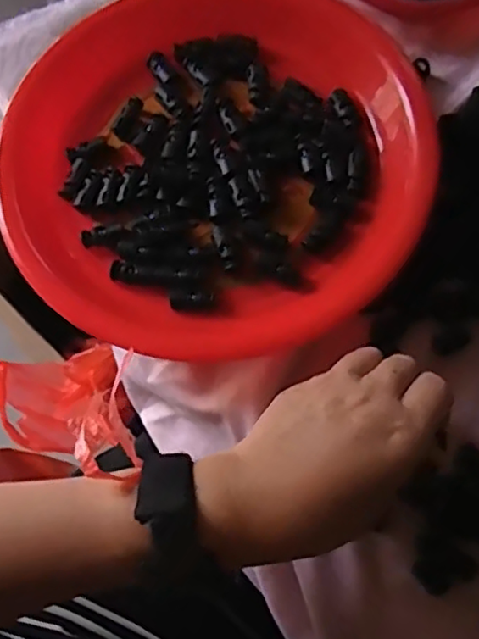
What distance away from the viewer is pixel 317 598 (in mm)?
352

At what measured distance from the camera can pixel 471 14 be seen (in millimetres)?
458

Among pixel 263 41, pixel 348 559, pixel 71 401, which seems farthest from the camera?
pixel 71 401

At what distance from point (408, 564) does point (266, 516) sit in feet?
0.408

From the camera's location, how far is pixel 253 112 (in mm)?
417

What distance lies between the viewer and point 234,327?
36.2 centimetres

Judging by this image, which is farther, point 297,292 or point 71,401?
point 71,401

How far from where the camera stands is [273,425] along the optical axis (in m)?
0.311

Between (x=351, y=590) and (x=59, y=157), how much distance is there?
1.052 feet

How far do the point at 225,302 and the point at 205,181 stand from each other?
0.078 m

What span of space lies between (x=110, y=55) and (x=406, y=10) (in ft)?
0.663

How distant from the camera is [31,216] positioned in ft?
1.289

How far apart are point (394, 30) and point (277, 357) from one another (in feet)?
0.818

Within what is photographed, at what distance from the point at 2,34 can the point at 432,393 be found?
0.373 m

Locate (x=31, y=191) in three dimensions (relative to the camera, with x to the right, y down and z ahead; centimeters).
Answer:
(-12.8, -7.7, 39.9)

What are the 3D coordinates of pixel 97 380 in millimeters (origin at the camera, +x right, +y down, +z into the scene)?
(-150, 66, 662)

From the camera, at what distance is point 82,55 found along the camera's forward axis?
43.1 centimetres

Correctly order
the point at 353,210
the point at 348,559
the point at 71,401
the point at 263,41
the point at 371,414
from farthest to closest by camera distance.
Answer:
the point at 71,401
the point at 263,41
the point at 353,210
the point at 348,559
the point at 371,414

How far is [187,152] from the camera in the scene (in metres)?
0.405

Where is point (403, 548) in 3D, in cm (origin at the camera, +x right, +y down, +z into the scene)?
(9.5, 13.3, 35.2)

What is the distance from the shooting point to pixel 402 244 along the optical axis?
1.201ft

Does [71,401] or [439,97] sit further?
[71,401]

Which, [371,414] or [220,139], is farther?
[220,139]
